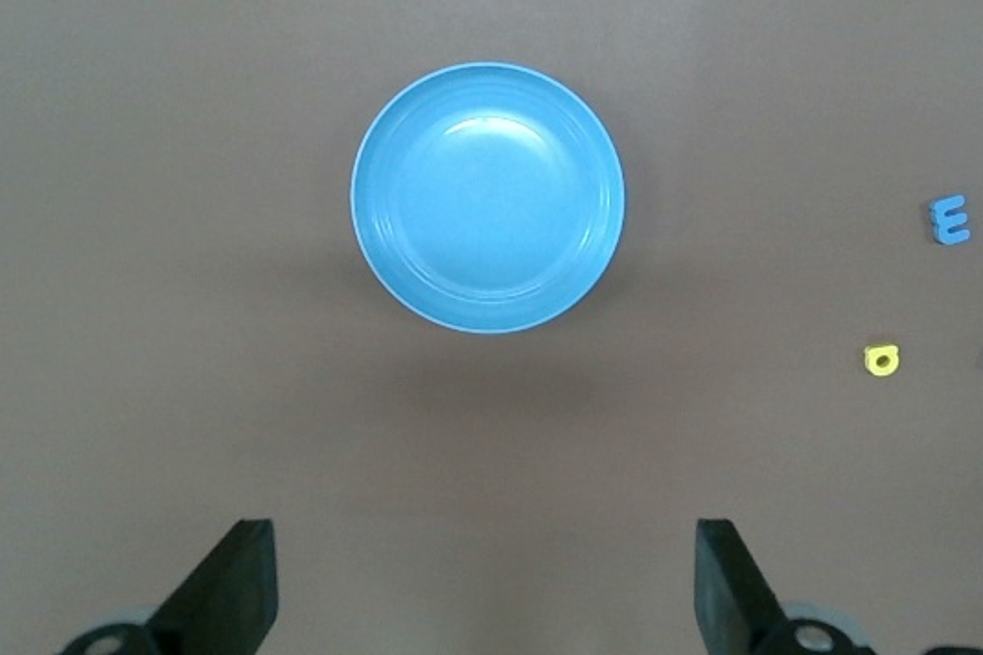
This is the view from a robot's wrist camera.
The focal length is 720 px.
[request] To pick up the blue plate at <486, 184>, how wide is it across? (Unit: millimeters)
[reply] 195
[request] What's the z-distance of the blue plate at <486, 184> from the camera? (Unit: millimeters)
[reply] 530
